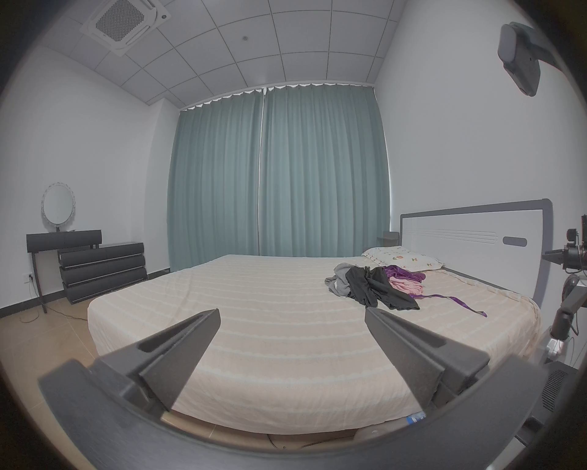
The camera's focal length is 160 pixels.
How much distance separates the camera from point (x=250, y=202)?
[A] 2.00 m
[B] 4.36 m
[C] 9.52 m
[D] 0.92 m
A
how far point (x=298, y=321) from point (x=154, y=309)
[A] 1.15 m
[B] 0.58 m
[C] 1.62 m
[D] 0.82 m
B
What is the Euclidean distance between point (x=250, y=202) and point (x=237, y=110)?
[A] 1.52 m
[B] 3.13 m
A
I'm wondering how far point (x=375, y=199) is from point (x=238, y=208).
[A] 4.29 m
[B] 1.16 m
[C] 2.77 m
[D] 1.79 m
D
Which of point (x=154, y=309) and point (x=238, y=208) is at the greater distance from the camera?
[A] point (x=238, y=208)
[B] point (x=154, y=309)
A
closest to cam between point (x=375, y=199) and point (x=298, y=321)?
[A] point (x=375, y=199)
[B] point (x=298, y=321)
B
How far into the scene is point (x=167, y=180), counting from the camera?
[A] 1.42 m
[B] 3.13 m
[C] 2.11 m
C
